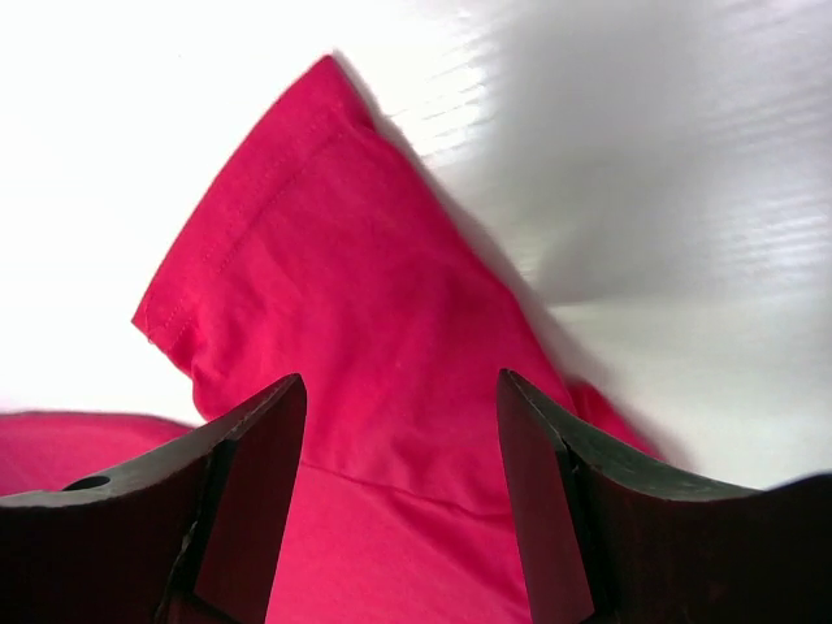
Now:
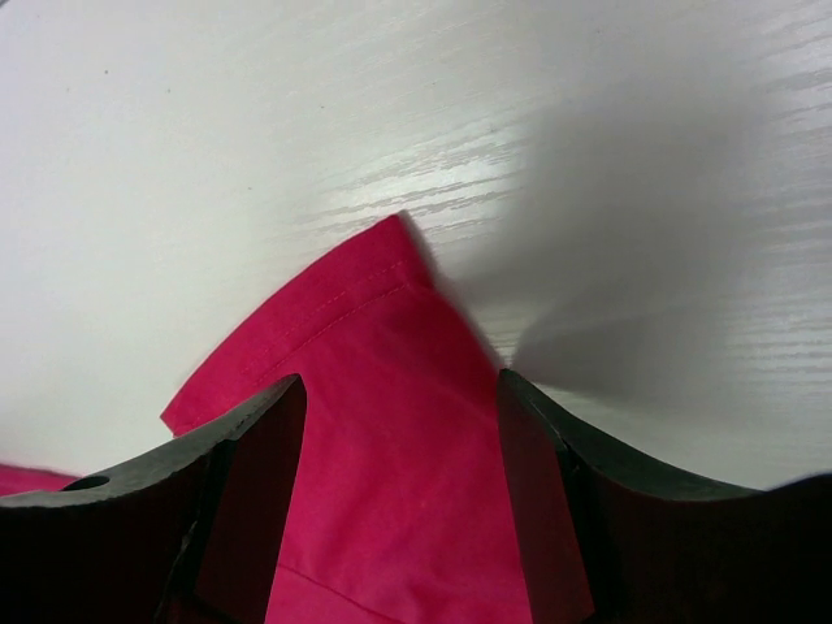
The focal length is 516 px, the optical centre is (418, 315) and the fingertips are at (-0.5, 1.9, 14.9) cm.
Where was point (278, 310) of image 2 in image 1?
[229, 185]
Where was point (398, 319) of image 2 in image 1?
[346, 170]
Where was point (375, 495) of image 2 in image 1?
[351, 367]
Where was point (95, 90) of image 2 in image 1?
out of view
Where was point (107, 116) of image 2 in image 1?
out of view
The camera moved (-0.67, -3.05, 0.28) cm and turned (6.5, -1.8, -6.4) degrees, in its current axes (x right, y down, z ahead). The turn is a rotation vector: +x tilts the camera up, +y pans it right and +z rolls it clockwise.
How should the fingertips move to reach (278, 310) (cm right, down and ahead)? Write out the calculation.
Match in image 1: (229, 185)
Lens distortion: small
With the camera's turn undone = (229, 185) rotated by (-6.5, 1.8, 6.4) degrees = (263, 228)
Parallax in y = 228 - 310 = -82 px
Pixels from centre = 228 - 315 = -87 px
Depth = (focal length * move down - pixels from centre * move ahead) / parallax = (516 * (-3.05) - (-87) * 0.28) / (-82) = (-1573.8 - (-24.36)) / (-82) = -1549.44 / (-82) = 18.9 cm
Right of the camera = (x - centre x) * depth / focal length = (278 - 418) * 18.9 / 516 = -5.1 cm
Down from the camera = (y - centre y) * depth / focal length = (310 - 315) * 18.9 / 516 = -0.2 cm
Offset = (right, down, depth) - fingertips = (-5.1, -0.2, 18.9) - (-0.5, 1.9, 14.9) = (-4.6, -2.1, 4.0) cm
Between the fingers? no
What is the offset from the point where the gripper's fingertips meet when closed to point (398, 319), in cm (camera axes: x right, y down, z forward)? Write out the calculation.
Match in image 1: (346, 170)
Lens distortion: small
With the camera's turn undone = (346, 170) rotated by (-6.5, 1.8, 6.4) degrees = (377, 226)
Parallax in y = 226 - 319 = -93 px
Pixels from centre = 226 - 315 = -89 px
Depth = (focal length * move down - pixels from centre * move ahead) / parallax = (516 * (-3.05) - (-89) * 0.28) / (-93) = (-1573.8 - (-24.92)) / (-93) = -1548.88 / (-93) = 16.7 cm
Right of the camera = (x - centre x) * depth / focal length = (398 - 418) * 16.7 / 516 = -0.6 cm
Down from the camera = (y - centre y) * depth / focal length = (319 - 315) * 16.7 / 516 = 0.1 cm
Offset = (right, down, depth) - fingertips = (-0.6, 0.1, 16.7) - (-0.5, 1.9, 14.9) = (-0.1, -1.8, 1.8) cm
Between the fingers? no
